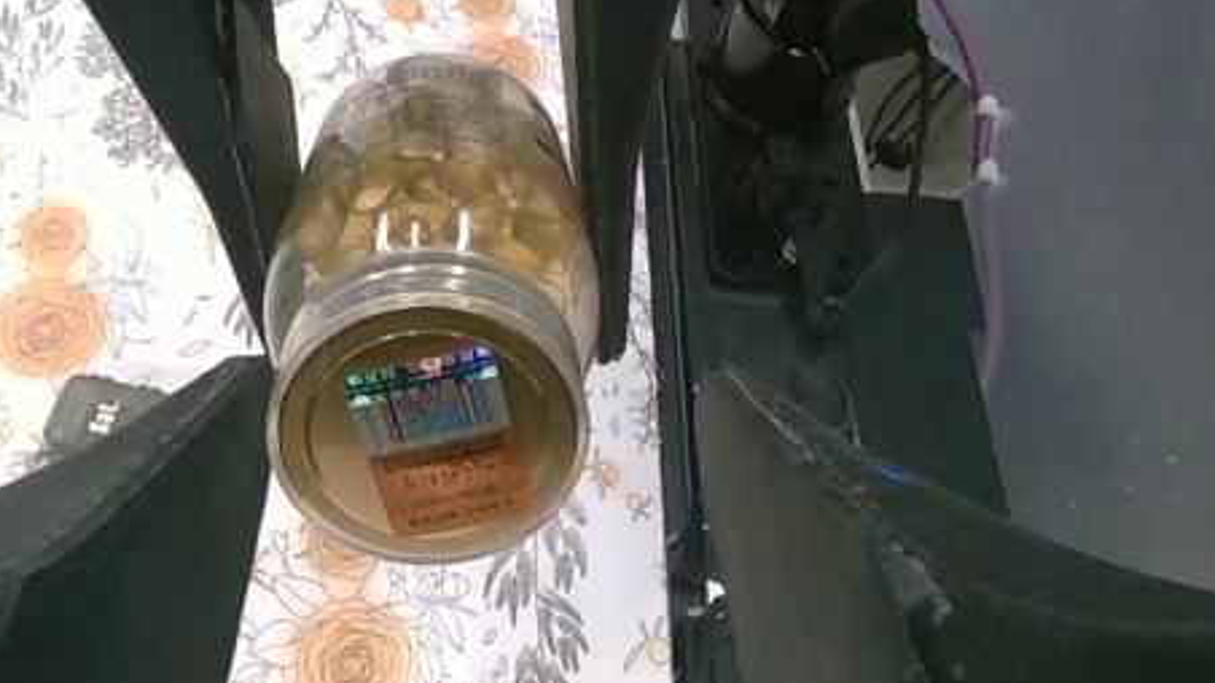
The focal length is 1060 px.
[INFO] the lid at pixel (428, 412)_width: 38 mm
